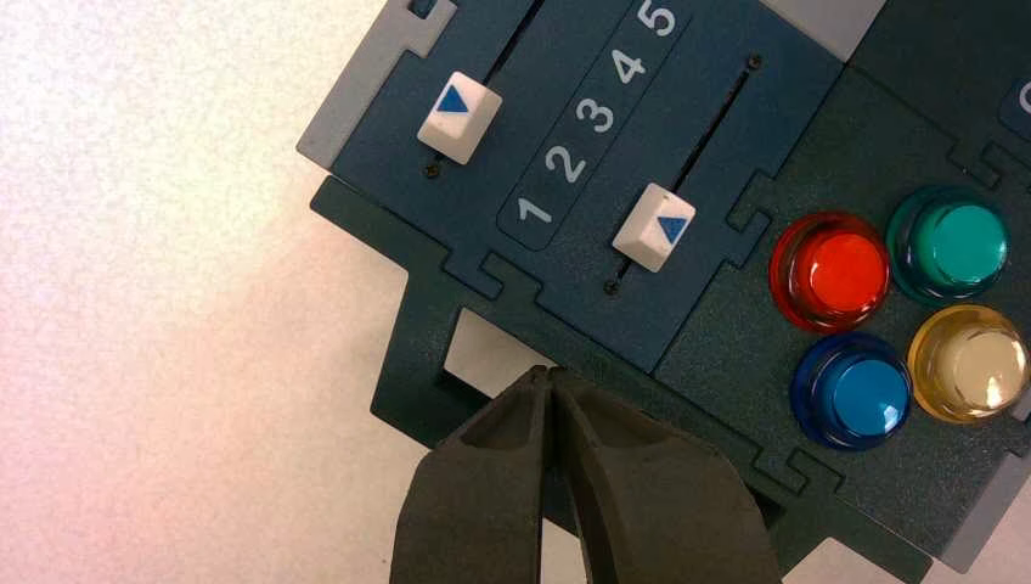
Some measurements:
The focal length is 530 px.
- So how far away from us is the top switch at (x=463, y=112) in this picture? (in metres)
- 0.125 metres.
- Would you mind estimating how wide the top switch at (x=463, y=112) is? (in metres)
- 0.014 metres.
